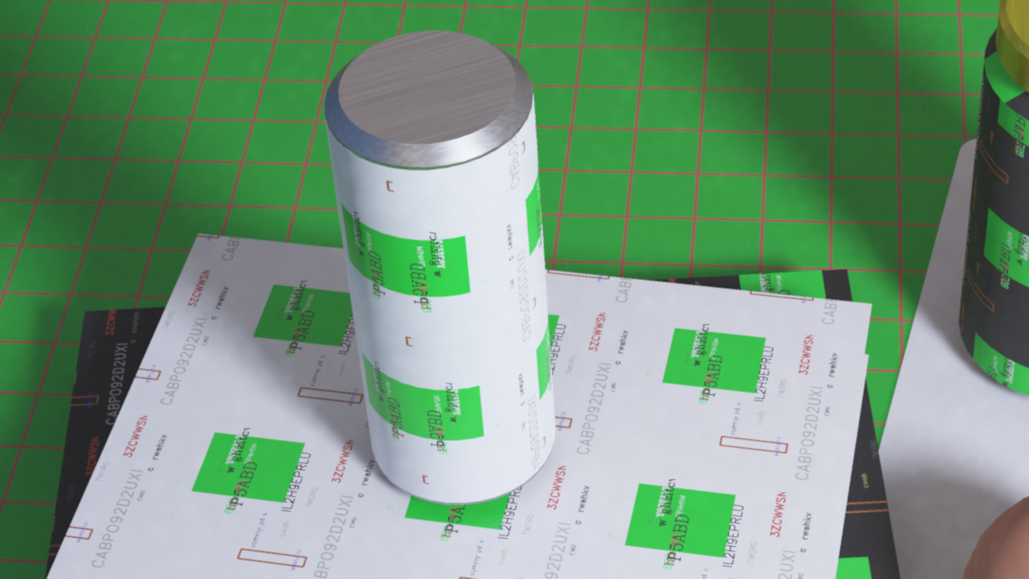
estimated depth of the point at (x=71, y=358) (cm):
81
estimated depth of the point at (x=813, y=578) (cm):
67
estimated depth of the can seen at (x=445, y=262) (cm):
63
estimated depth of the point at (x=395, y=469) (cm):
69
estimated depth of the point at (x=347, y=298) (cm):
76
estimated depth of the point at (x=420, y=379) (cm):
66
